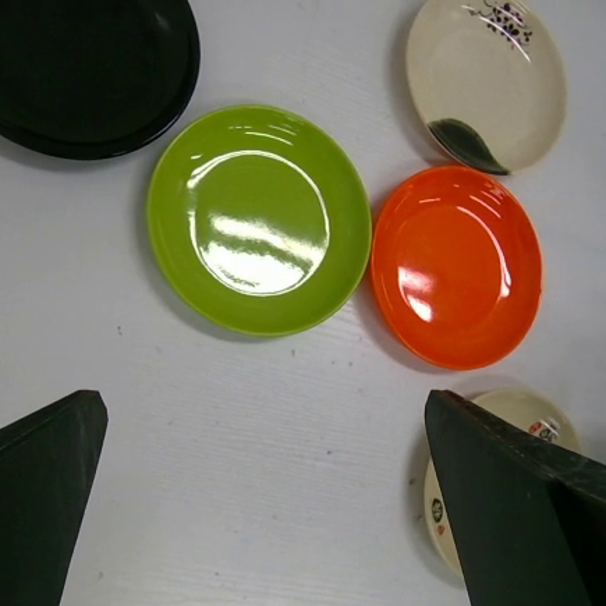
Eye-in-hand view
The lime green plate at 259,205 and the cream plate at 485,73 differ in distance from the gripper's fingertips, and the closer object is the lime green plate.
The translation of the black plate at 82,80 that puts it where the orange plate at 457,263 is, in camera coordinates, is 25.2 cm to the right, 9.7 cm down and 9.0 cm forward.
